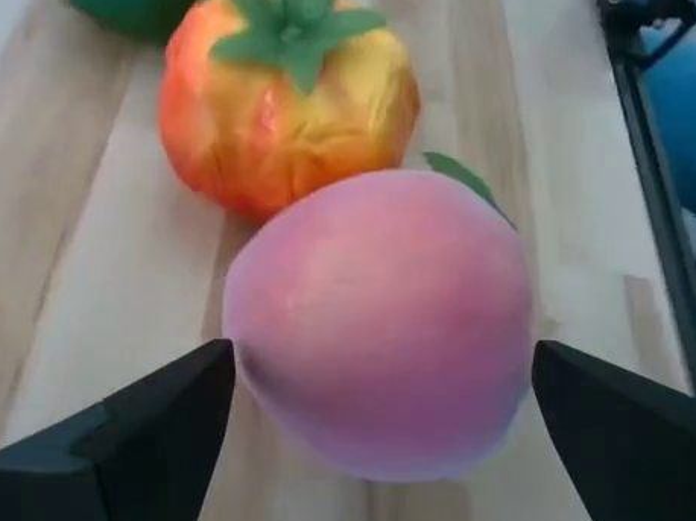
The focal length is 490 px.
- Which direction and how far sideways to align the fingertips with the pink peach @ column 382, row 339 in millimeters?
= 2 left
